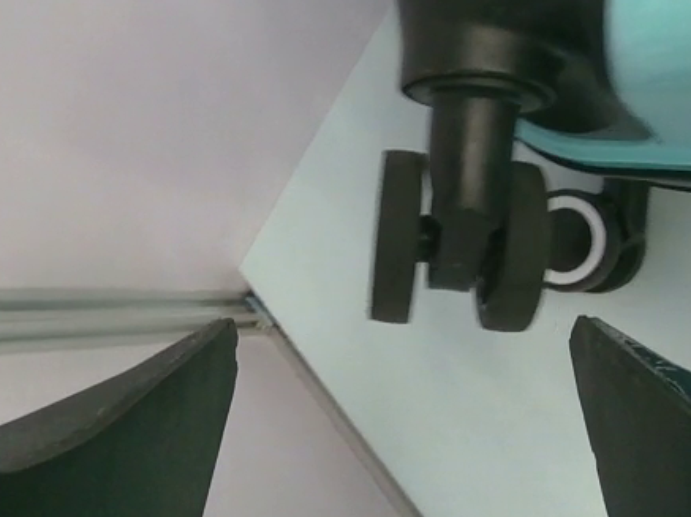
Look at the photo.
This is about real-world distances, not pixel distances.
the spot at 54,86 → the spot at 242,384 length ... 9.5 in
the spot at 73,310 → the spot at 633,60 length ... 14.6 in
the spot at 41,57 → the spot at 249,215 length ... 7.2 in
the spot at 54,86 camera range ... 13.2 in
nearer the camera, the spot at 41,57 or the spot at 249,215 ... The spot at 41,57
